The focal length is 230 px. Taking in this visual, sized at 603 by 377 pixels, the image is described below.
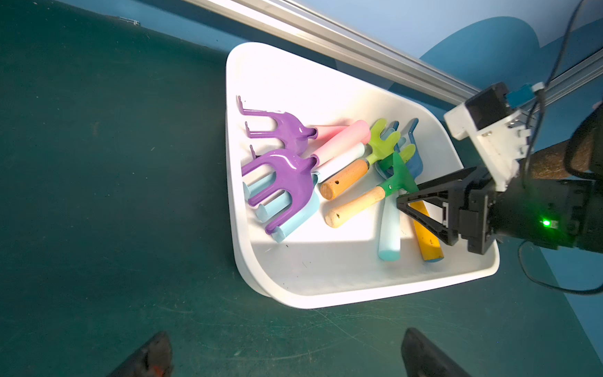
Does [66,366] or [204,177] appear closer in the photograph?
[66,366]

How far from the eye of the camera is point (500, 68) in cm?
48.6

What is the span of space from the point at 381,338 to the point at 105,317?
0.836 feet

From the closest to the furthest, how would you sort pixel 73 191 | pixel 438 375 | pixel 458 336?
pixel 438 375
pixel 73 191
pixel 458 336

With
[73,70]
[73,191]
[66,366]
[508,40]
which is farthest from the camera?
[508,40]

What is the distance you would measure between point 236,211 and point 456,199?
0.22 meters

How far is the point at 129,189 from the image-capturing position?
0.19 metres

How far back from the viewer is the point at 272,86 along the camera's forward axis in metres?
0.27

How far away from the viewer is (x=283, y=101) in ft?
0.96

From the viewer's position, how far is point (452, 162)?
1.192 ft

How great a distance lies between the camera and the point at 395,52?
1.262ft

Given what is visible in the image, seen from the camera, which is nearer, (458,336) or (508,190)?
(508,190)

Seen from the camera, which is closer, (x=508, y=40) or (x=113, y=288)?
(x=113, y=288)

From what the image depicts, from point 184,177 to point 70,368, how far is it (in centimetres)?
14.5

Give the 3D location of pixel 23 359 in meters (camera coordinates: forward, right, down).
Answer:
(0.127, -0.168, 0.096)

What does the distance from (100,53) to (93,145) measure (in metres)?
0.10

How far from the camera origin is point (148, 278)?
0.567 feet

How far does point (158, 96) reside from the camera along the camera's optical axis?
23.5 cm

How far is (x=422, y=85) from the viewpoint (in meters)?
0.42

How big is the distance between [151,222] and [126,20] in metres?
0.23

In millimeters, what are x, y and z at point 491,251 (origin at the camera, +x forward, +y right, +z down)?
(292, 228, 71)

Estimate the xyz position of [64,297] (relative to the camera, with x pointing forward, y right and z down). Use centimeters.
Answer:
(14.6, -16.1, 6.9)

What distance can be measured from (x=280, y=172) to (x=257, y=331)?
5.52 inches
